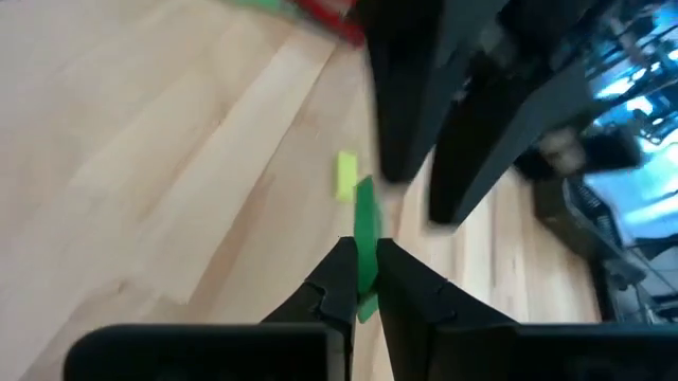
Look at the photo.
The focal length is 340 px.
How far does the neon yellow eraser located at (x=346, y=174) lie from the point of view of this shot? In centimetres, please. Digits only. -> 32.2
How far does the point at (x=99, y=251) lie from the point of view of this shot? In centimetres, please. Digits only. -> 18.5
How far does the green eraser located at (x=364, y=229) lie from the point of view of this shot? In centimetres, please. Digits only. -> 11.2
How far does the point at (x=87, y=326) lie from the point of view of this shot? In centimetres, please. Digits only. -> 16.9
